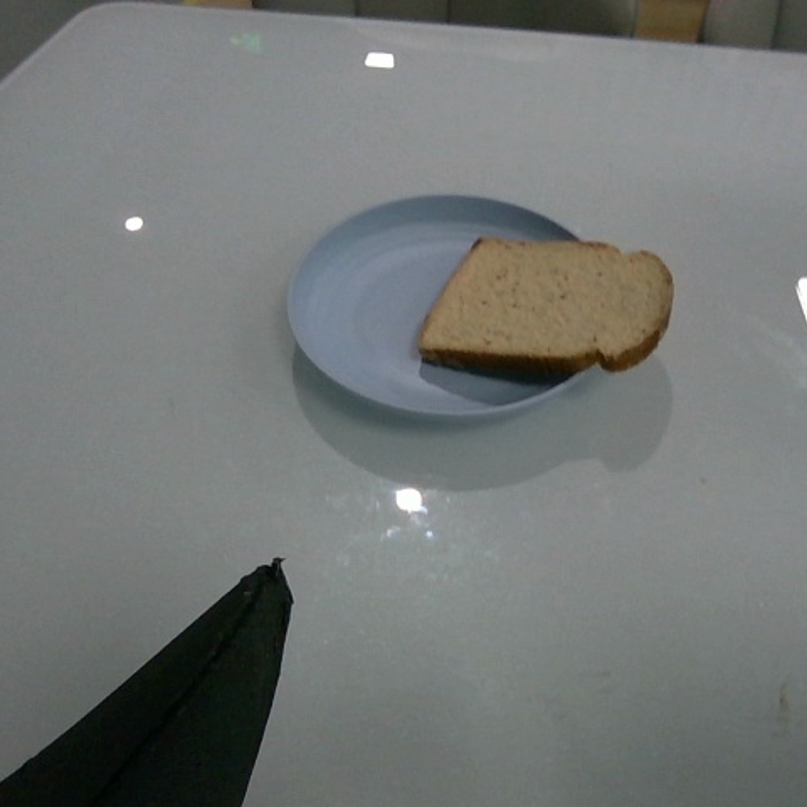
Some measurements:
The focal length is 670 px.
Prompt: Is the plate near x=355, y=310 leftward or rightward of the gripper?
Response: I'd say left.

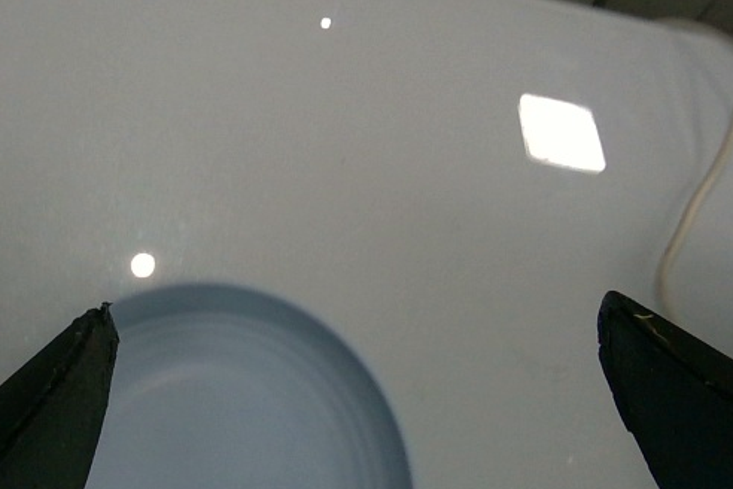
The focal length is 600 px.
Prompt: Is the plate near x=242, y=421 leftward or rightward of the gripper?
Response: I'd say left.

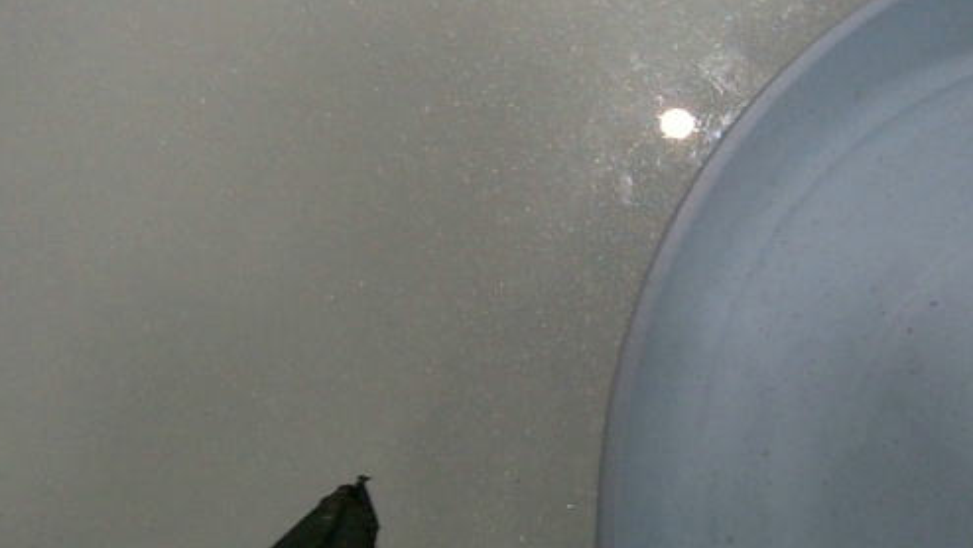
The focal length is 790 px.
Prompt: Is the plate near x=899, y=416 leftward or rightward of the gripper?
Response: I'd say right.

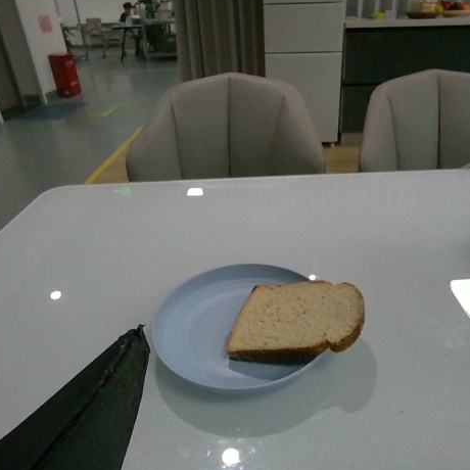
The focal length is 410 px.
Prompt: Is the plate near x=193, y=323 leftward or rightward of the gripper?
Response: I'd say left.

